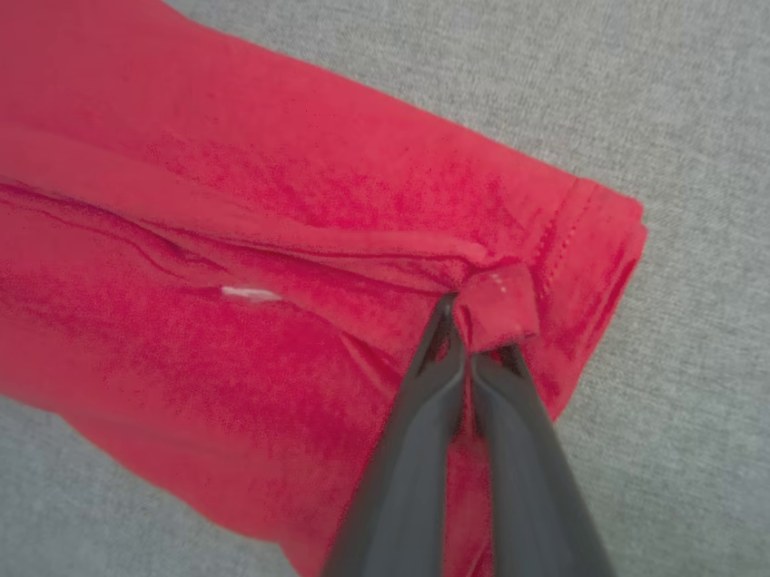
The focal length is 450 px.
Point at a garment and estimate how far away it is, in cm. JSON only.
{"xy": [182, 224], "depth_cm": 12.2}
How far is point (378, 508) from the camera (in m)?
0.056
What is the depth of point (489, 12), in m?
0.135
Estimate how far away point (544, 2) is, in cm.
13.5
